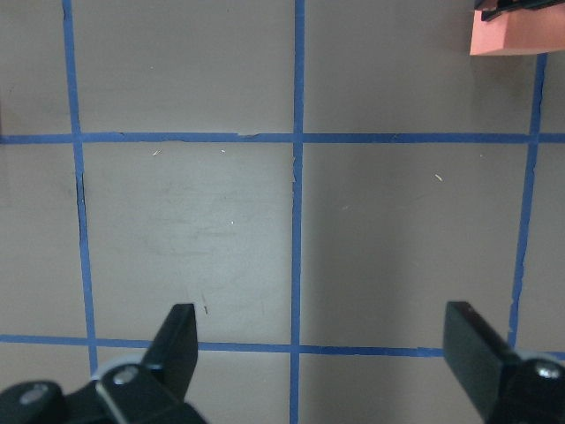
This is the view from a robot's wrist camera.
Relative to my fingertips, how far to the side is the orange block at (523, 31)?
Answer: Right 18.1 cm
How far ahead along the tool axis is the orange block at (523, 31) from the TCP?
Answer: Approx. 22.8 cm
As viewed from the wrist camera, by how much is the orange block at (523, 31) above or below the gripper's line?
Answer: Up 14.8 cm
